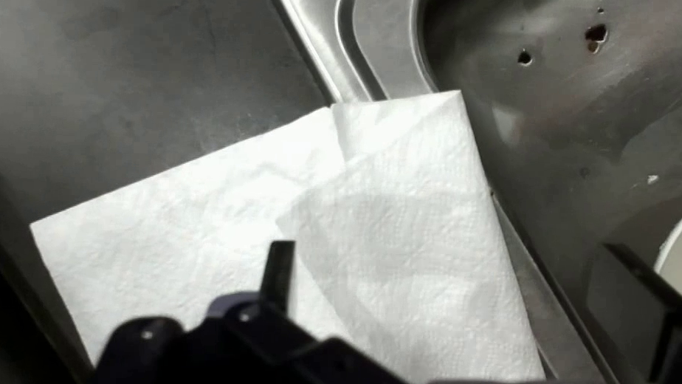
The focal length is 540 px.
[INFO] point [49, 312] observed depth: 27.4 centimeters.
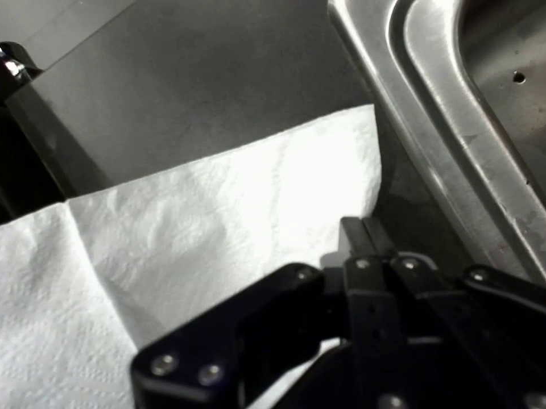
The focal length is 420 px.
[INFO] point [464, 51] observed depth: 32.6 centimeters.
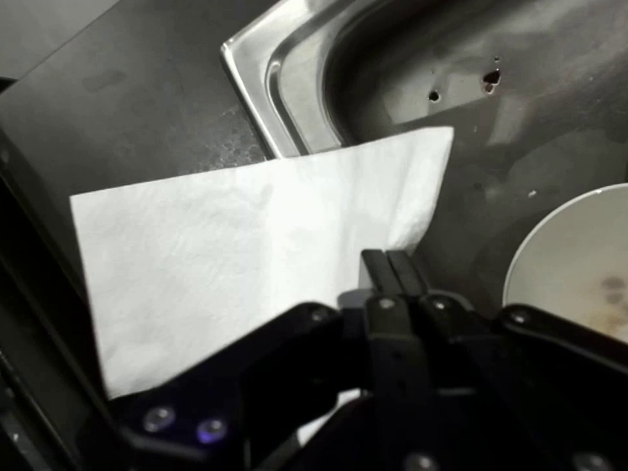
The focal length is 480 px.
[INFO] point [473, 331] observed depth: 11.5 centimeters.
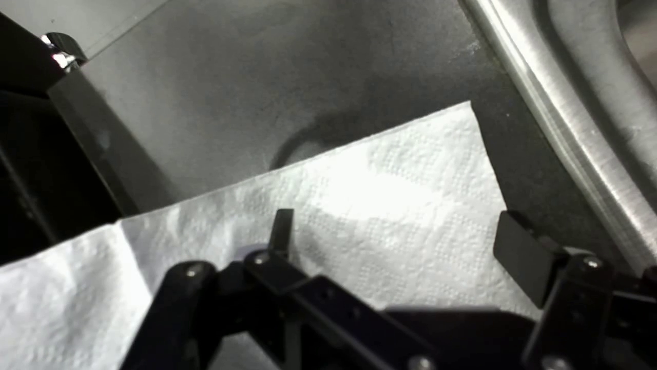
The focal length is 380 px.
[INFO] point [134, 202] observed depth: 18.8 centimeters.
